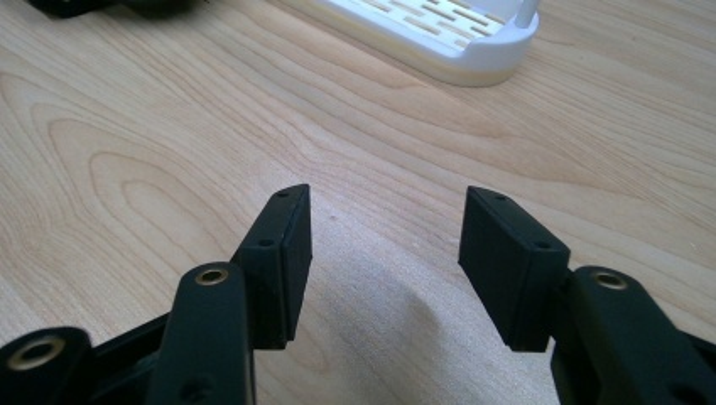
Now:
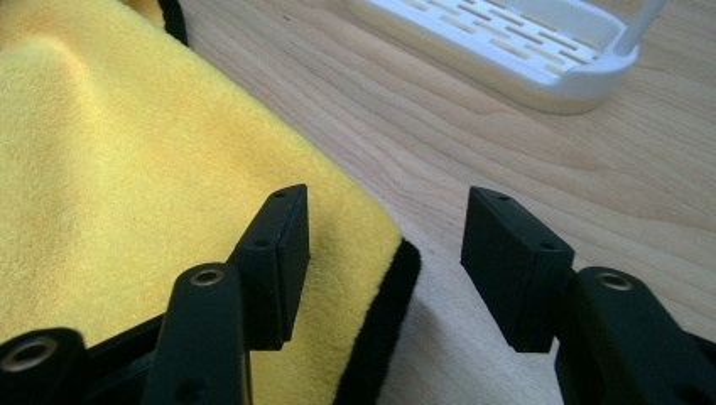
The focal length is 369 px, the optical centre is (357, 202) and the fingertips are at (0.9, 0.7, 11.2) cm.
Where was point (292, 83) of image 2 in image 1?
[208, 64]
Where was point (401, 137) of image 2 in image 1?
[312, 112]
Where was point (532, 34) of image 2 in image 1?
[446, 11]
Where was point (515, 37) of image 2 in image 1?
[430, 15]
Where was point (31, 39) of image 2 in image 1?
out of view
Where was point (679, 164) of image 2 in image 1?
[578, 129]
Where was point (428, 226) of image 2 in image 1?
[331, 195]
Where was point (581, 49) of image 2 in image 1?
[492, 25]
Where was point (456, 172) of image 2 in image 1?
[363, 143]
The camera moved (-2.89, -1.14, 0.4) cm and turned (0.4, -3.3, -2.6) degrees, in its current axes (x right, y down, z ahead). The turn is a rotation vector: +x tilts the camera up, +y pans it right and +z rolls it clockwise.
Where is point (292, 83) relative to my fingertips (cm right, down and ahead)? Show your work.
Match in image 1: (208, 64)
Lens distortion: small
Corrected for the turn = (208, 64) rotated by (-0.4, 3.3, 2.6) degrees = (239, 64)
Shift in x = 239 - 292 = -53 px
Pixels from centre = 239 - 357 = -118 px
Depth = (focal length · move right - pixels from centre · move ahead) / shift = (369 · (-2.89) - (-118) · 0.4) / (-53) = (-1066.41 - (-47.2)) / (-53) = -1019.21 / (-53) = 19.2 cm
Right of the camera = (x - centre x) · depth / focal length = (292 - 357) · 19.2 / 369 = -3.4 cm
Down from the camera = (y - centre y) · depth / focal length = (83 - 202) · 19.2 / 369 = -6.2 cm
From the fingertips = (right, down, depth) - fingertips = (-3.4, -6.2, 19.2) - (0.9, 0.7, 11.2) = (-4.3, -6.9, 8.0) cm
Between the fingers? no
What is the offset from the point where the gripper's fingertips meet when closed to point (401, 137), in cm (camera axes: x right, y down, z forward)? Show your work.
Match in image 1: (312, 112)
Lens distortion: small
Corrected for the turn = (312, 112) rotated by (-0.4, 3.3, 2.6) degrees = (338, 114)
Shift in x = 338 - 401 = -63 px
Pixels from centre = 338 - 357 = -19 px
Depth = (focal length · move right - pixels from centre · move ahead) / shift = (369 · (-2.89) - (-19) · 0.4) / (-63) = (-1066.41 - (-7.6)) / (-63) = -1058.81 / (-63) = 16.8 cm
Right of the camera = (x - centre x) · depth / focal length = (401 - 357) · 16.8 / 369 = 2.0 cm
Down from the camera = (y - centre y) · depth / focal length = (137 - 202) · 16.8 / 369 = -3.0 cm
From the fingertips = (right, down, depth) - fingertips = (2.0, -3.0, 16.8) - (0.9, 0.7, 11.2) = (1.1, -3.7, 5.6) cm
Between the fingers? no
